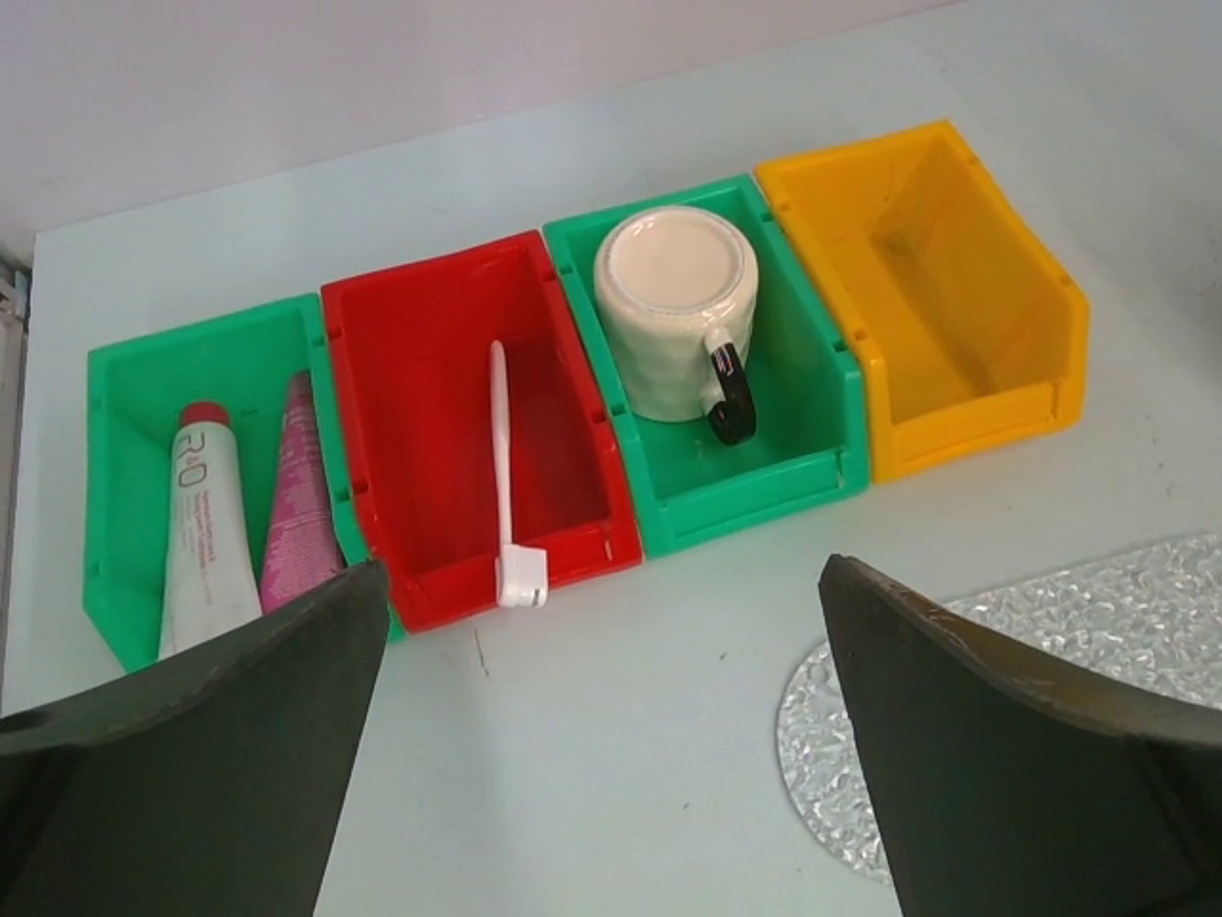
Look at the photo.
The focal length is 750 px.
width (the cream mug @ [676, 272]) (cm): 7.7
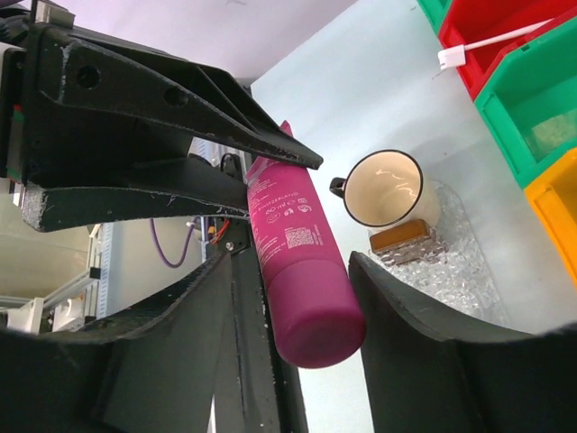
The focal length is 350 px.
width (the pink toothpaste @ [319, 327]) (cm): 2.8
